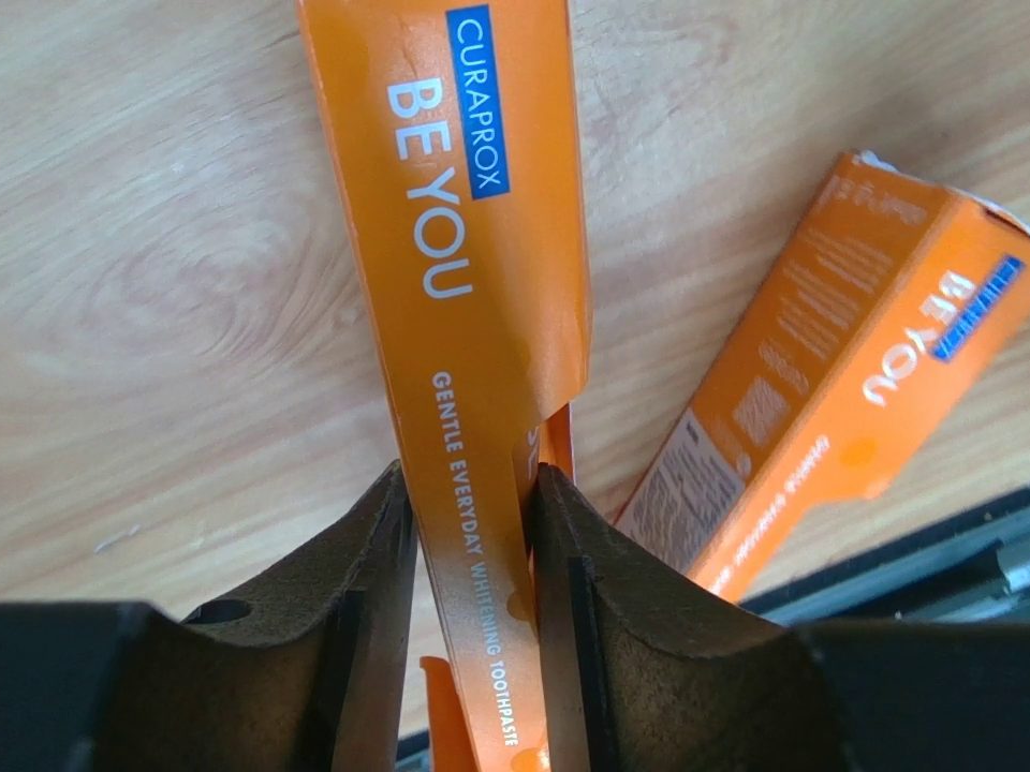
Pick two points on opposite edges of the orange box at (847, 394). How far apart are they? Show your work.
True span ≈ 4.6 cm
Endpoints: (738, 325), (922, 442)
Apparent span = √((922 − 738)² + (442 − 325)²) = 218 px
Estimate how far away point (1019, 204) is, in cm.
16.5
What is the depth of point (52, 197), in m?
0.134
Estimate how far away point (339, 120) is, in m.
0.083
